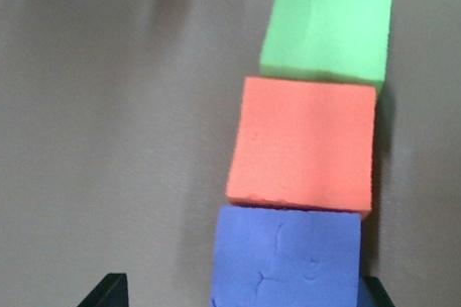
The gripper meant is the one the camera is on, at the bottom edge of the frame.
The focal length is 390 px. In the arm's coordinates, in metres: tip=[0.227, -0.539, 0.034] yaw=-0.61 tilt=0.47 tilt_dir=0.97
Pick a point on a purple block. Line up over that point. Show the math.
Purple block: pixel (285, 297)
Spot straight below the gripper: (243, 297)
Error right in the image: about 0.017 m
Error up in the image: about 0.000 m
Image right, in the arm's axes = (cos(yaw), sin(yaw)) = (cos(-0.61), sin(-0.61)) = (0.820, -0.573)
Image up, in the arm's axes = (-sin(yaw), cos(yaw)) = (0.573, 0.820)
Move = error right * image right + error up * image up = 0.017 * (0.820, -0.573) + 0.000 * (0.573, 0.820) = (0.014, -0.010) m
Target = tip + move = (0.227, -0.539) + (0.014, -0.010) = (0.241, -0.549) m
Distance to move = sqrt(0.014^2 + (-0.010)^2) = 0.017 m
Lined up before moving (within 0.02 m)? 0.017 < 0.02, so yes
